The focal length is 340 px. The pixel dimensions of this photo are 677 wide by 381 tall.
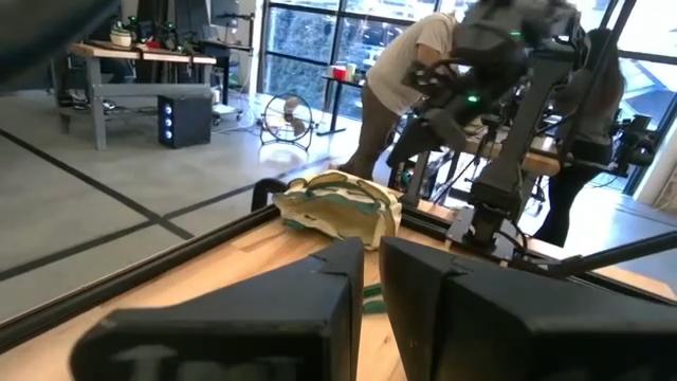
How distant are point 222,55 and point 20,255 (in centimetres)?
284.2

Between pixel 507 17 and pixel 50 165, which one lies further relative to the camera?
pixel 50 165

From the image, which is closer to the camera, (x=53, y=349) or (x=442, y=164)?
(x=53, y=349)

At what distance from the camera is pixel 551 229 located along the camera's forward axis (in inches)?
77.34

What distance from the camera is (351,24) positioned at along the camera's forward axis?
4636mm

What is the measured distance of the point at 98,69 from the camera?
2.693 metres

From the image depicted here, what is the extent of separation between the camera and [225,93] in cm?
431.4

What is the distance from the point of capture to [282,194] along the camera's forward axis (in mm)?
635

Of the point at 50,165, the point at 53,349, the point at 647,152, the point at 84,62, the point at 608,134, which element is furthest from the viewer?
the point at 84,62

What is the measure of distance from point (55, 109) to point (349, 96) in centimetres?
343.2

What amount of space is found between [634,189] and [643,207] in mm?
228

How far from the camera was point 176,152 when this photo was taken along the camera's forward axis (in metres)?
3.164

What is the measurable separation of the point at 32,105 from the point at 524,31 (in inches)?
193.06

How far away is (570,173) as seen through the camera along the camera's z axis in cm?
176.7

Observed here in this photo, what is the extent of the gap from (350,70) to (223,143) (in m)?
1.843

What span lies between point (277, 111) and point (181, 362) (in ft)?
14.730

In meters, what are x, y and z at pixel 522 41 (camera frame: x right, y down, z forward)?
(0.207, -0.173, 0.388)

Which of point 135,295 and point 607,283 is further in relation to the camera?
point 607,283

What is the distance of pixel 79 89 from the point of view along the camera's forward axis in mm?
3084

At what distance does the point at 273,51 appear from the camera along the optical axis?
508.1 cm

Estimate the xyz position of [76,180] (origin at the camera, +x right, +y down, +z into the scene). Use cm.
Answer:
(-184.5, -9.4, 237.0)

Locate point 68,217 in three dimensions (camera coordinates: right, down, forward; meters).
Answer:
(-1.566, 0.136, 1.949)

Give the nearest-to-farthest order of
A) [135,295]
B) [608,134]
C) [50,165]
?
1. [135,295]
2. [608,134]
3. [50,165]
